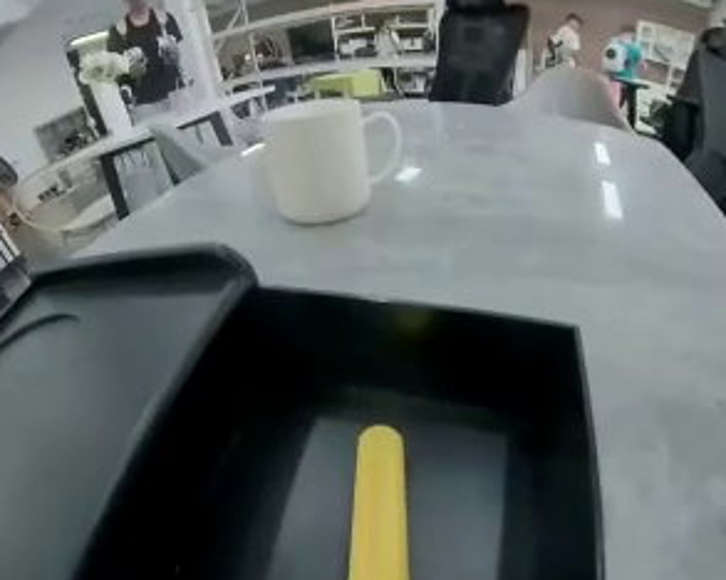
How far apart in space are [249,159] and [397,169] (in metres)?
0.251

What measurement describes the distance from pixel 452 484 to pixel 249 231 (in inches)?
11.64

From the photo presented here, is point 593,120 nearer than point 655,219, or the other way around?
point 655,219

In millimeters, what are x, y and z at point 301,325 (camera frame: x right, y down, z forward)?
(-27, 15, 161)

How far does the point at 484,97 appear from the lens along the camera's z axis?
152.7cm

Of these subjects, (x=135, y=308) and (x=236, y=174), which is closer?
(x=135, y=308)

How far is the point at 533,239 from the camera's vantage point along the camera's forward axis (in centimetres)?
29.8

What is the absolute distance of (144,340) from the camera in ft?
0.424

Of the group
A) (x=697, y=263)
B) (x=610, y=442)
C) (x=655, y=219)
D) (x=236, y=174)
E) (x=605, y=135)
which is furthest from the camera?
(x=605, y=135)

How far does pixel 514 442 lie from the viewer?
0.486 feet

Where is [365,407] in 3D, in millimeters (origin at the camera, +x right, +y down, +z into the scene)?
(1, 54, 168)

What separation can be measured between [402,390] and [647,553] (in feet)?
0.421

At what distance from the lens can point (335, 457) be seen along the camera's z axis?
0.150 meters

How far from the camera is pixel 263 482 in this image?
0.142 meters

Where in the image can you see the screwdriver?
(375,529)

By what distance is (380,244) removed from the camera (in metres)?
0.305

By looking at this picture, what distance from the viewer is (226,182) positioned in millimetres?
502

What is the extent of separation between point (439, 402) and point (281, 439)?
7.6 centimetres
